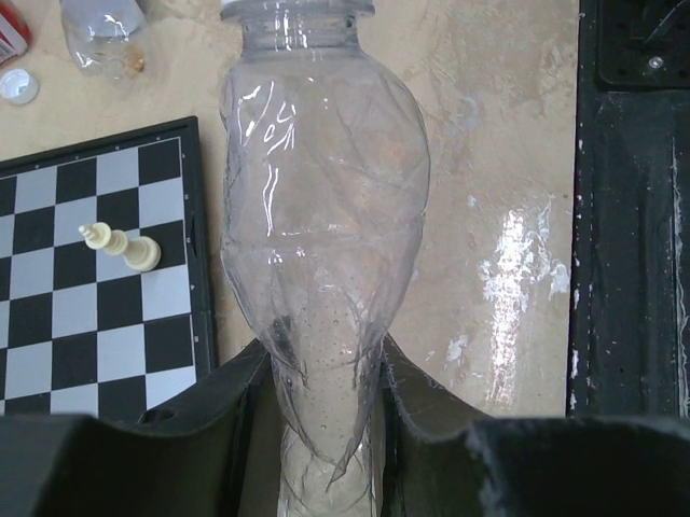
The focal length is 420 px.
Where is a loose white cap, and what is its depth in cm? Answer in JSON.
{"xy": [18, 86], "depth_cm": 38.3}
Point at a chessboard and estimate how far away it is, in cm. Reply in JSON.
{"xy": [97, 323], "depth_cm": 29.9}
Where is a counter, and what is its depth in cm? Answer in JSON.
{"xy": [507, 162], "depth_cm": 31.2}
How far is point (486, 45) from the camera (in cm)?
33.9
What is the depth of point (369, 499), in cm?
9.4
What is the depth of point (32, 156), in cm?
34.3
